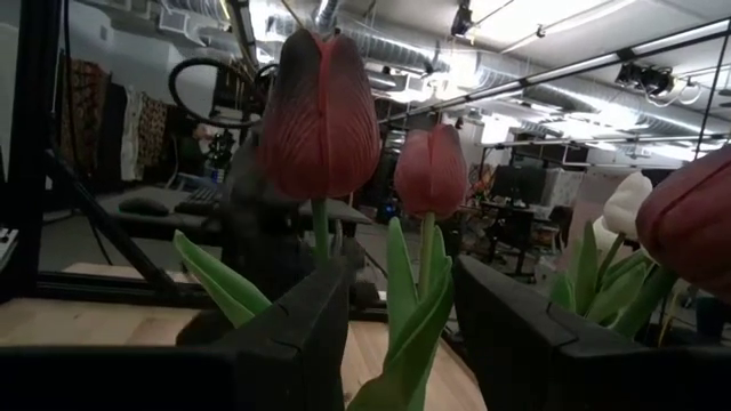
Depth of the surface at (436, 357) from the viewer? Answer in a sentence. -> Looking through the camera, the surface at (436, 357) is about 24.7 inches away.
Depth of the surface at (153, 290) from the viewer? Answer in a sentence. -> Looking through the camera, the surface at (153, 290) is about 25.3 inches away.
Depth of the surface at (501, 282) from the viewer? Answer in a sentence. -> Looking through the camera, the surface at (501, 282) is about 3.3 inches away.
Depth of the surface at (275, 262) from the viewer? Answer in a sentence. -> Looking through the camera, the surface at (275, 262) is about 12.3 inches away.
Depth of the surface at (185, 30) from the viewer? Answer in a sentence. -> Looking through the camera, the surface at (185, 30) is about 178.2 inches away.
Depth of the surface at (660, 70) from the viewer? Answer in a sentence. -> Looking through the camera, the surface at (660, 70) is about 171.7 inches away.
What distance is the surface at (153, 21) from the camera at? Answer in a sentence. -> The photo places the surface at (153, 21) at a depth of 174.2 inches.
